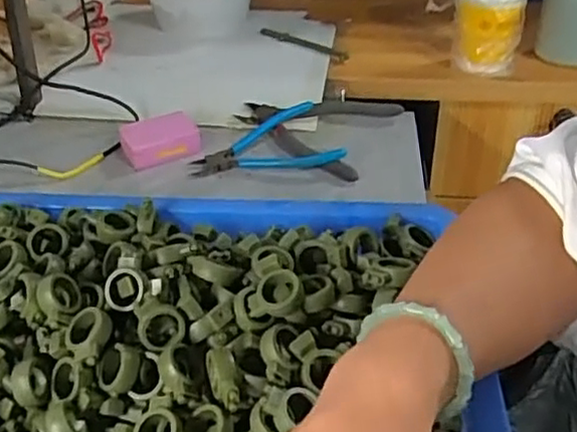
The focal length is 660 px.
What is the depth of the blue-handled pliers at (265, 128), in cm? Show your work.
Edges: (195, 175), (339, 148)
True size across the line of sight ≈ 15.3 cm
Apparent size = sqrt((339 - 195)^2 + (175 - 148)^2) = 147 px
Depth = focal length * true size / apparent size = 660 * 15.3 / 147 = 68.7 cm
